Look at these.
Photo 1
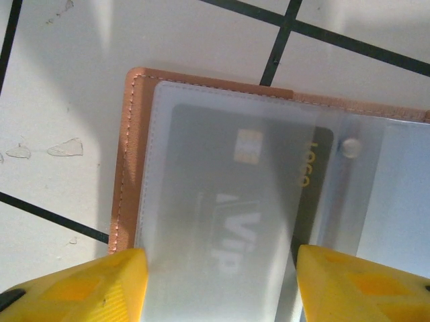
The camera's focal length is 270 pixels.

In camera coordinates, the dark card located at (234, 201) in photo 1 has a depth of 10 cm.
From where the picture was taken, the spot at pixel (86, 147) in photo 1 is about 10 cm away.
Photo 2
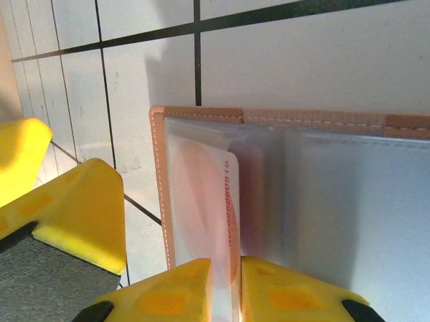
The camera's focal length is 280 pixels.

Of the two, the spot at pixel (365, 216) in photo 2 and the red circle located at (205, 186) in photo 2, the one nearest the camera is the spot at pixel (365, 216) in photo 2.
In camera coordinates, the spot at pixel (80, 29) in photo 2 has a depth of 20 cm.
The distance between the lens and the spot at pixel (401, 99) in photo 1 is 9 cm.
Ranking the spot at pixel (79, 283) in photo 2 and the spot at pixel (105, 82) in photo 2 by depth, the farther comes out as the spot at pixel (105, 82) in photo 2.
